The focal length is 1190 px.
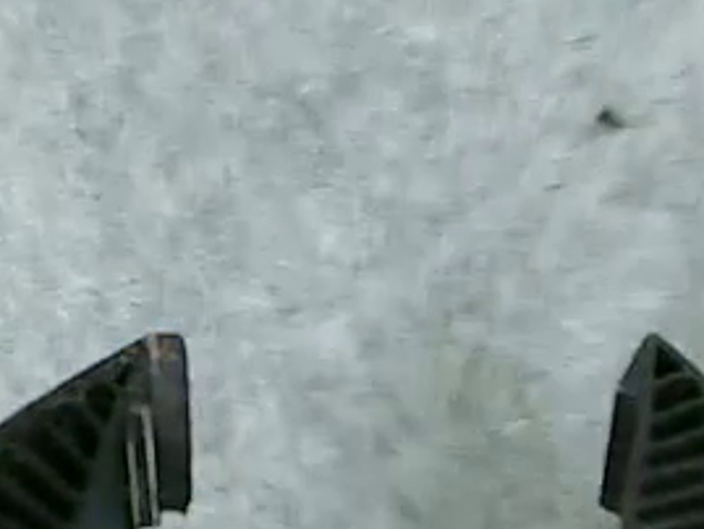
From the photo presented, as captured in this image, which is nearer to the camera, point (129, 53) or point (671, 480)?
point (671, 480)

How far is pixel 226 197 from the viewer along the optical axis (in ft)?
0.62

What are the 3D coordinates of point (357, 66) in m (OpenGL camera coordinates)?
(0.001, 0.031, -0.186)

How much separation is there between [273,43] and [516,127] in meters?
0.04

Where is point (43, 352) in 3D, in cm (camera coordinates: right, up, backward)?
(-5.0, -1.4, -19.2)

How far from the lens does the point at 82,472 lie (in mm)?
109

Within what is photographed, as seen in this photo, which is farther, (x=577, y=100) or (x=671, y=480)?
(x=577, y=100)

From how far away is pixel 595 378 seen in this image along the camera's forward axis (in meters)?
0.20

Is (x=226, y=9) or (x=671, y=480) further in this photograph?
(x=226, y=9)

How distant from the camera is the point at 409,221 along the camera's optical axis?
0.630 feet

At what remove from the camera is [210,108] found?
186 millimetres

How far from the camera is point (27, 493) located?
105 millimetres

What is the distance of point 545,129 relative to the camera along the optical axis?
0.19 meters

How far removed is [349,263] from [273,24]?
0.131ft

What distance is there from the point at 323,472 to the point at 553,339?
4.3cm

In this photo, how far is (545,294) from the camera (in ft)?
0.64

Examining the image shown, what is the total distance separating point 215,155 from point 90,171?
20 millimetres

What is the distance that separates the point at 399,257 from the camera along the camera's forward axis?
0.19m

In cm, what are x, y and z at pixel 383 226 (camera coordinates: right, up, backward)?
(0.5, 0.6, -19.2)

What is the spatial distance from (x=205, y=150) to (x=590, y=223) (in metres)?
0.06
